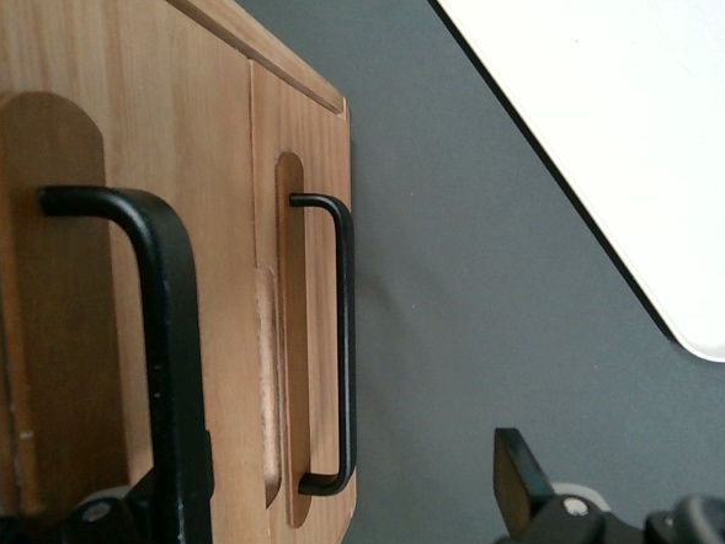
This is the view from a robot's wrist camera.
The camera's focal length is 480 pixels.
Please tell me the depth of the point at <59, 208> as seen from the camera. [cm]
about 11.0 centimetres

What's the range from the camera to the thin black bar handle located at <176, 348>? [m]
about 0.110 metres

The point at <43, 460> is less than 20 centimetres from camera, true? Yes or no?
yes

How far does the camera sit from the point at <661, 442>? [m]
about 0.343 metres

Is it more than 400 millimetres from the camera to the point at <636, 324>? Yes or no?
no

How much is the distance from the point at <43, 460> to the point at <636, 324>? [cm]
about 35.6 centimetres

